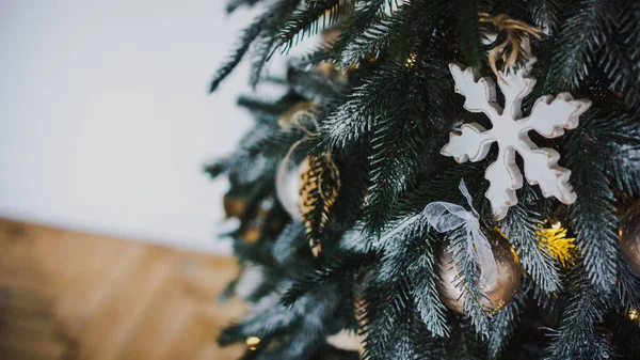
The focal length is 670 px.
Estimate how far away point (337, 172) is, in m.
0.550
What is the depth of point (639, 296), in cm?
45.5
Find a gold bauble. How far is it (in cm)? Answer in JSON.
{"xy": [491, 291], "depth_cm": 46.2}
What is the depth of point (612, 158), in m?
0.415
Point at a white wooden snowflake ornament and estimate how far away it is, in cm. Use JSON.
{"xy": [514, 136], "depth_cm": 43.3}
